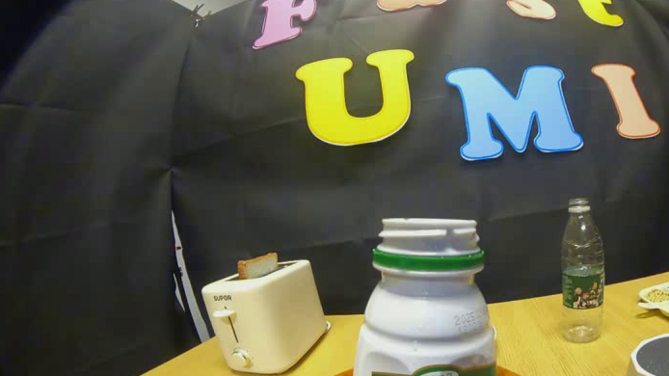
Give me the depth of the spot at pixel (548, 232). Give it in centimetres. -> around 65.6 cm
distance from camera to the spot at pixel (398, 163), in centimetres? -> around 78.3 cm
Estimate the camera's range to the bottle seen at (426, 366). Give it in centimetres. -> around 7.6 cm
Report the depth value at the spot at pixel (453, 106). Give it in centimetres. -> around 77.2 cm
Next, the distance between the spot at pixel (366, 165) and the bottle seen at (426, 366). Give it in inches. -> around 29.0 in
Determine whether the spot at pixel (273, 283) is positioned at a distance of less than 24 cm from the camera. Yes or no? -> no
